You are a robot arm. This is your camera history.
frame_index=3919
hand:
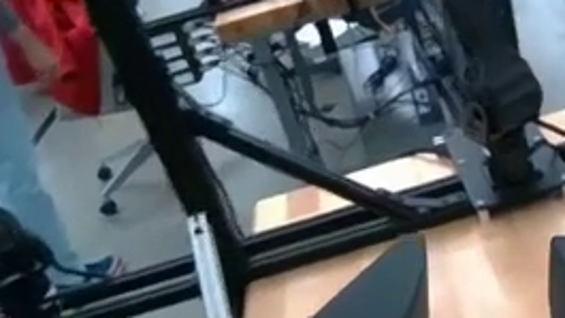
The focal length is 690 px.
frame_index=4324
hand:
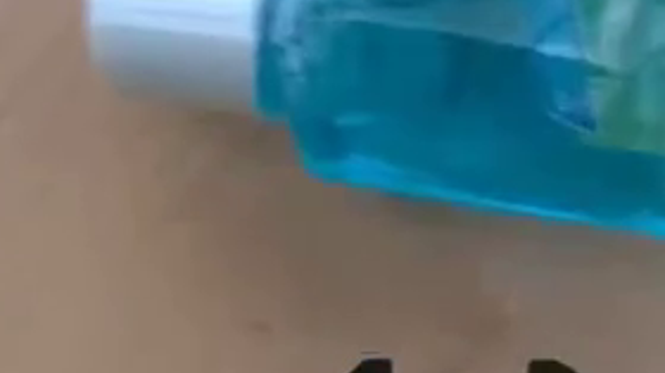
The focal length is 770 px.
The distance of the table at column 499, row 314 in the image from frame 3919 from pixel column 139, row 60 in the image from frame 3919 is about 0.44 metres.
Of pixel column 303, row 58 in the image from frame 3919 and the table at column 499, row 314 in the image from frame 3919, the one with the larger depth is pixel column 303, row 58 in the image from frame 3919.
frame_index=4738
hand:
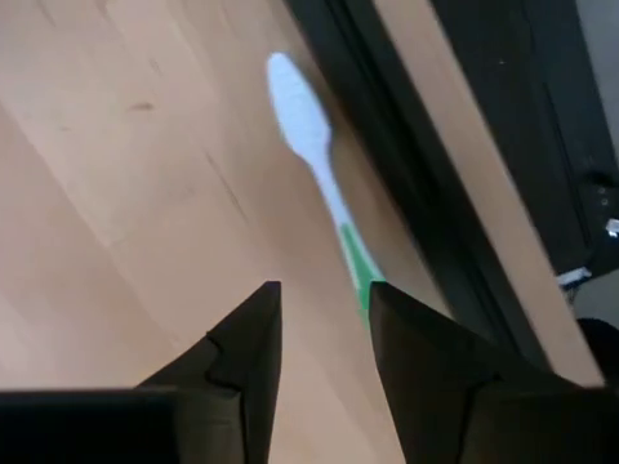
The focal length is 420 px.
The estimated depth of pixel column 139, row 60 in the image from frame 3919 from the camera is 0.74 metres.
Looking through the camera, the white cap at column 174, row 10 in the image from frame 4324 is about 0.10 metres away.
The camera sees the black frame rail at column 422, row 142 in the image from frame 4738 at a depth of 0.12 metres.
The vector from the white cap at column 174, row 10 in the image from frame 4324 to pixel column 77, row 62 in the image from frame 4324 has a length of 0.02 metres.
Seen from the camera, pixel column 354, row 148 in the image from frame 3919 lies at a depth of 2.47 metres.
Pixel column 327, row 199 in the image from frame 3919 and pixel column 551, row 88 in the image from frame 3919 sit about 2.12 metres from each other.
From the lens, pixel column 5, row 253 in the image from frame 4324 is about 0.12 metres away.
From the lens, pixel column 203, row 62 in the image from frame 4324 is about 0.10 metres away.
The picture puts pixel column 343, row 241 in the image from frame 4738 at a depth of 0.14 metres.
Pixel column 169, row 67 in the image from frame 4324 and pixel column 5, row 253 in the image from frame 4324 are 0.04 metres apart.
